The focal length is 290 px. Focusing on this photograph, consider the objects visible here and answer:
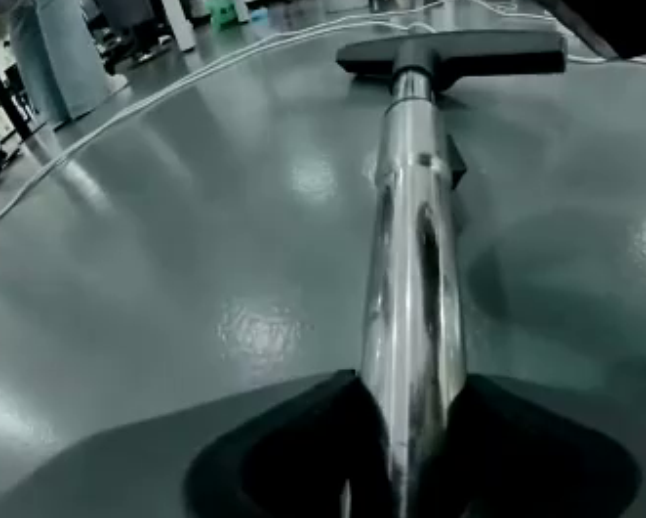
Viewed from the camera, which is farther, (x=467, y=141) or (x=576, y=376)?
(x=467, y=141)

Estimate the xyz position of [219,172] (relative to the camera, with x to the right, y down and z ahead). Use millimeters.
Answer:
(-101, -80, 281)

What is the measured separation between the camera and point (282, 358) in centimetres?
14.7

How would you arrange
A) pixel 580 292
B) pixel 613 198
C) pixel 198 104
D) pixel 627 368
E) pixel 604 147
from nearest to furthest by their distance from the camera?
pixel 627 368 < pixel 580 292 < pixel 613 198 < pixel 604 147 < pixel 198 104

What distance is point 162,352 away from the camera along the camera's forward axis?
0.172m

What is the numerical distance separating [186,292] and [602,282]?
248 mm

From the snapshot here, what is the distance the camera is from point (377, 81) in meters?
0.336

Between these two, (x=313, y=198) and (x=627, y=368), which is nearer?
(x=627, y=368)

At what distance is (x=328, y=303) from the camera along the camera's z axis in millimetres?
157

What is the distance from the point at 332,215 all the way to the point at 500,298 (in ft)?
0.386

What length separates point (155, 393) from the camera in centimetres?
15.6

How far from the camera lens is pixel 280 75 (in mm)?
453

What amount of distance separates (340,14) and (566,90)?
1.029m

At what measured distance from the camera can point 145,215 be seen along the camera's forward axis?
0.273 metres

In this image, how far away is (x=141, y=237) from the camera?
253mm

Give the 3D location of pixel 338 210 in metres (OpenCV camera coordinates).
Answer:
(0.010, -0.033, 0.200)

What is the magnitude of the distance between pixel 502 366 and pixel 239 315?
0.456ft

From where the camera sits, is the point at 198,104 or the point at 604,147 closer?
the point at 604,147

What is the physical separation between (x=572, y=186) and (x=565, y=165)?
0.026 m

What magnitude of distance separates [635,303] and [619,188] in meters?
0.100

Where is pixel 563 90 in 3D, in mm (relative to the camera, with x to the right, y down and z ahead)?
(265, -195, 230)

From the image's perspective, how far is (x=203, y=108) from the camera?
436 millimetres

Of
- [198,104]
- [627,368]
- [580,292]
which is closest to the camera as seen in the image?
[627,368]
